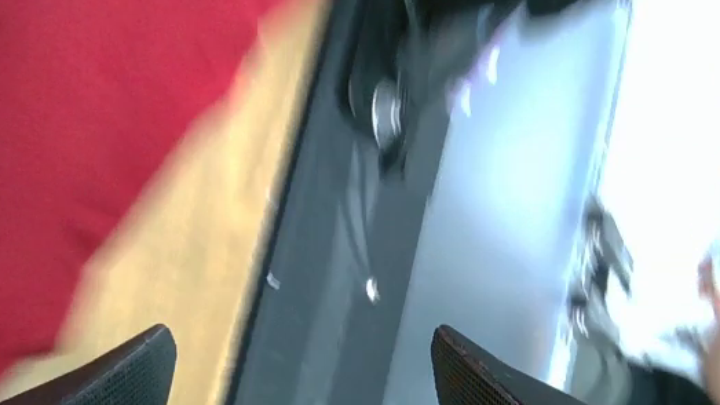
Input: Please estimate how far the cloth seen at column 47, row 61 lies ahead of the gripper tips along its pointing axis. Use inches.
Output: I'd say 2.9 in.
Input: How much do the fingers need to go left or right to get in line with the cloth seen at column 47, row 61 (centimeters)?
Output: Approximately 7.8 cm to the left.
